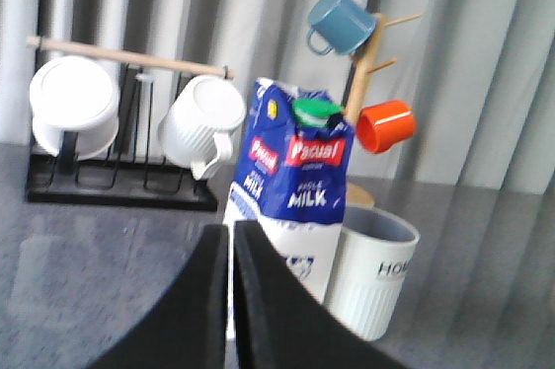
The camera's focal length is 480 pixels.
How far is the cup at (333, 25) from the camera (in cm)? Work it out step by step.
True size ~ 8.2 cm
Edge pixels: (312, 9), (359, 46)
Apparent size = sqrt((359 - 312)**2 + (46 - 9)**2) = 60 px
Distance from the camera = focal length * true size / apparent size = 480 * 8.2 / 60 = 65.6 cm
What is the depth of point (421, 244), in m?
0.643
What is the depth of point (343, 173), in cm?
36.5
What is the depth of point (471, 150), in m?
0.973
